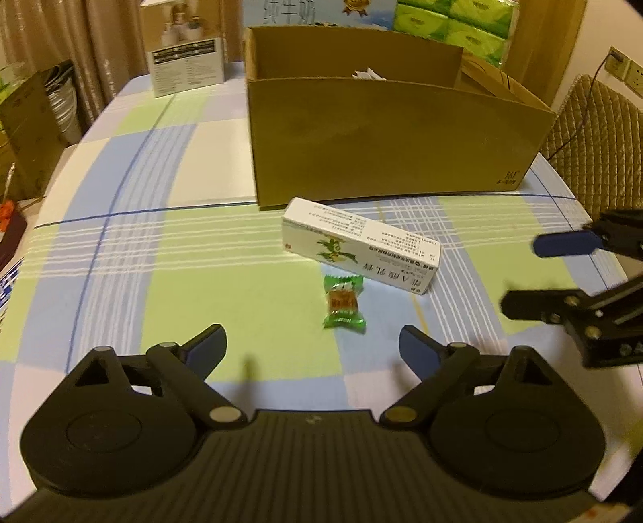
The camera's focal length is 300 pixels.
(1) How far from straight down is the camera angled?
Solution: 35°
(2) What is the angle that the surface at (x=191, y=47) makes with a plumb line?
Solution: 1°
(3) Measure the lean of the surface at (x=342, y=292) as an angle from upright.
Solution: 83°
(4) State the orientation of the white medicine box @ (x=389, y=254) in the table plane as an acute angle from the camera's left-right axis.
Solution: 20°
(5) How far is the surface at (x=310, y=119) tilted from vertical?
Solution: 1°
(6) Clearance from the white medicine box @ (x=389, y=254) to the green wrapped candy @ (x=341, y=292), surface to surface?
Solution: 0.4 inches
